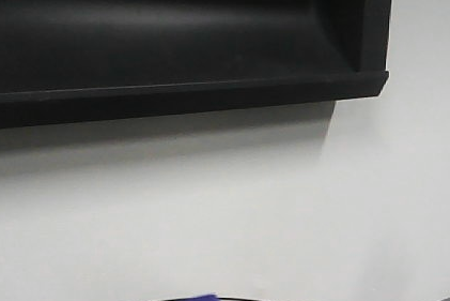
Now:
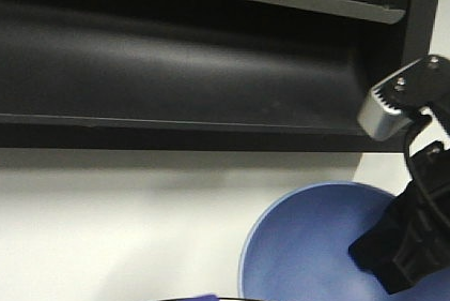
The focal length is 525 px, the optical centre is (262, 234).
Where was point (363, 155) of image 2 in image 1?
[337, 103]
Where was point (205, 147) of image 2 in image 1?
[168, 111]
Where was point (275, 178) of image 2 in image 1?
[247, 137]
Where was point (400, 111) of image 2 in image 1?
moved
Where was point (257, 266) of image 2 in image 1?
moved
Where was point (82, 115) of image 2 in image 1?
[32, 90]
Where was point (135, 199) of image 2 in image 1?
[103, 174]
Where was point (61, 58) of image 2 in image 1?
[0, 31]
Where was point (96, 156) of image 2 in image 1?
[56, 134]
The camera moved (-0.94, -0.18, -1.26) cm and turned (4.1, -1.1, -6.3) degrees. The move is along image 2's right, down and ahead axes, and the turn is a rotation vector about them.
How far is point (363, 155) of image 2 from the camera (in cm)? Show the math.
Same point in image 1: (337, 103)
Lens distortion: small
Without the rotation = (337, 103) rotated by (-4.1, 1.1, 6.3) degrees = (358, 151)
Disparity in x = 358 − 363 = -5 px, too small to triangulate
Depth by eye ≈ 60.1 cm
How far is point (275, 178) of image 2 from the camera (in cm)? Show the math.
Same point in image 1: (247, 137)
Lens distortion: small
Without the rotation = (247, 137) rotated by (-4.1, 1.1, 6.3) degrees = (266, 175)
Disparity in x = 266 − 275 = -9 px, too small to triangulate
Depth by eye ≈ 55.3 cm
